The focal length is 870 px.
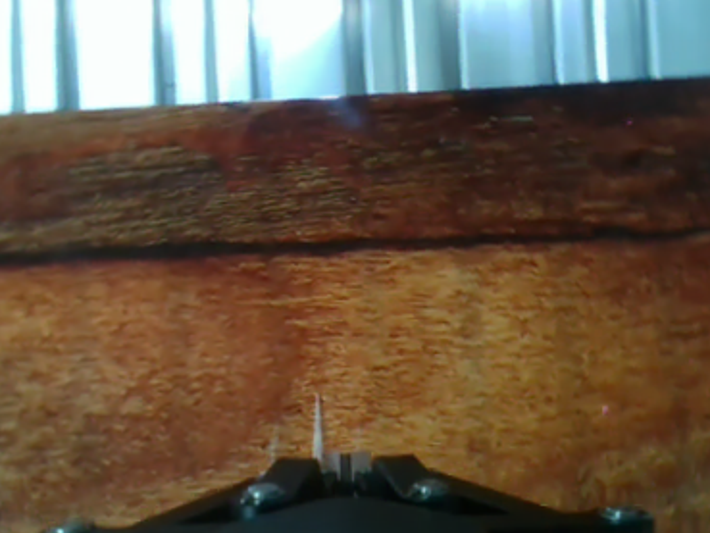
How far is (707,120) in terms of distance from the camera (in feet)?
1.18

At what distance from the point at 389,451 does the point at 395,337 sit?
4.6 cm

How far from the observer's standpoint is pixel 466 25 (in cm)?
36.2

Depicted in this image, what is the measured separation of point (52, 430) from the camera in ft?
1.18

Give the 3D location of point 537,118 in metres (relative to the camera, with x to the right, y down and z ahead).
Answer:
(0.076, -0.062, 0.360)

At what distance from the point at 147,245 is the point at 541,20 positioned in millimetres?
190

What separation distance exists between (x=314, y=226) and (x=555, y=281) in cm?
10.2

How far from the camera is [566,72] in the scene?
362mm

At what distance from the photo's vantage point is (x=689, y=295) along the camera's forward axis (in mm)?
360

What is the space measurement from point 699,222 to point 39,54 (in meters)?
0.28

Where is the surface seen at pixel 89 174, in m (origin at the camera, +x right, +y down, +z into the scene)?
(-0.110, -0.038, 0.360)

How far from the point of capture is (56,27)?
1.188 ft

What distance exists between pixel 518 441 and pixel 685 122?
15.0 centimetres

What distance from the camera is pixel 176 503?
1.177 feet

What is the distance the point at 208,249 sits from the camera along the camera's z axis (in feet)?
1.18

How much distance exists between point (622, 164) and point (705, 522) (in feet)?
0.49

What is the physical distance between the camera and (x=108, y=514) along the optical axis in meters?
0.36

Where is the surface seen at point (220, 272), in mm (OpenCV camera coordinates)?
(-56, 2, 359)
